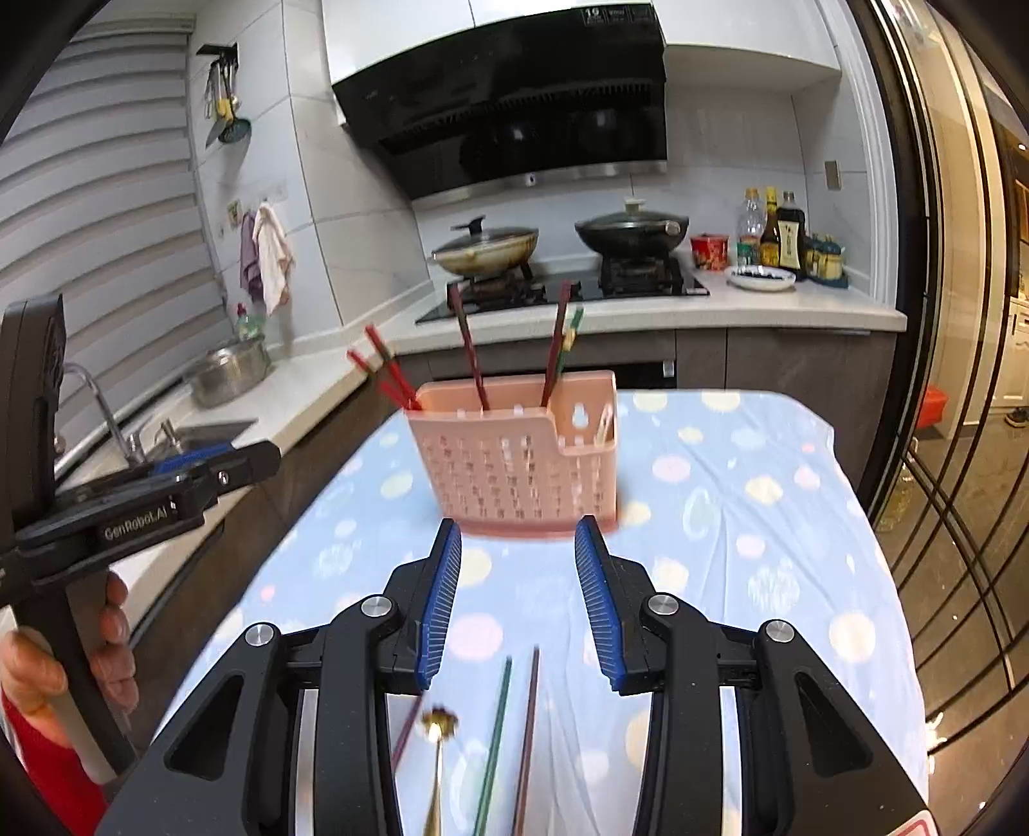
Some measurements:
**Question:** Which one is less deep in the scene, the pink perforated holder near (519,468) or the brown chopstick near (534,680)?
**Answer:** The brown chopstick

